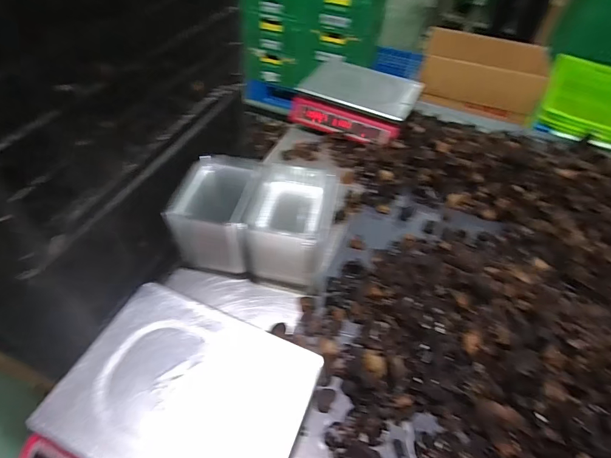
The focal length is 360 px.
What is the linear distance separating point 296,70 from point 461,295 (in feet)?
6.41

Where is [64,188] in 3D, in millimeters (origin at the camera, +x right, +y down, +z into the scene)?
(-289, -49, 420)

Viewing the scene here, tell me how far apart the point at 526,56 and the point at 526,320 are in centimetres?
173.3

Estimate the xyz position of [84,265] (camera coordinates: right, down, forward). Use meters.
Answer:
(-0.320, 0.053, 0.510)

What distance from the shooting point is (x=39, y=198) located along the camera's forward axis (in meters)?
0.39

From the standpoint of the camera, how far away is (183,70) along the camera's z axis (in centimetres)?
55.8

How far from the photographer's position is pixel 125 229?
0.54 metres

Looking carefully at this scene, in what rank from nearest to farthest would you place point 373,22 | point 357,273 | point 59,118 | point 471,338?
point 59,118
point 471,338
point 357,273
point 373,22

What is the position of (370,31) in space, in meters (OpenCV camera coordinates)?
(0.365, -1.113, 2.026)

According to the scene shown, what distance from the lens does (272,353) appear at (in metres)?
0.50

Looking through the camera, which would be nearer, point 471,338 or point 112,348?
point 112,348

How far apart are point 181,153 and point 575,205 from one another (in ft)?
2.67

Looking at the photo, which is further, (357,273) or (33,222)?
(357,273)

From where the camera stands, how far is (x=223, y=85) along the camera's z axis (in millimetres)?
676

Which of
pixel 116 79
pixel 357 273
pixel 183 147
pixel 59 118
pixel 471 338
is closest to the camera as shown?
pixel 59 118

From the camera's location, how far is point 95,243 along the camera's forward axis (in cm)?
49.3

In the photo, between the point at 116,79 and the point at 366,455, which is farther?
the point at 366,455

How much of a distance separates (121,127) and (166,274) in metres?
0.32

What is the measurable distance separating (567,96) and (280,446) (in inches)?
82.88

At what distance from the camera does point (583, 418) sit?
1.681 feet

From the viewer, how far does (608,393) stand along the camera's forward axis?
53.2cm

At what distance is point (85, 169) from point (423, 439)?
59.1 cm

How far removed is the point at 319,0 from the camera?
1905mm
